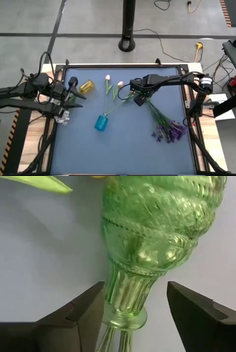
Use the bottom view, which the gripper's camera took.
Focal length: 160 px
[request] What distance is point <101, 187> from the camera at?
a) 13 centimeters
b) 4 centimeters
c) 6 centimeters
d) 9 centimeters
[reply] a)
[request] Range to point <206, 271>?
a) 71 centimeters
b) 16 centimeters
c) 34 centimeters
[reply] b)
[request] Is point <226, 221> nearer to the camera than point <93, 315>, or the other way round?
a) point <226, 221>
b) point <93, 315>
[reply] b)
[request] By what amount is point <36, 253> deeper than point <110, 302>?
a) 3 centimeters
b) 26 centimeters
c) 7 centimeters
d) 13 centimeters
[reply] a)
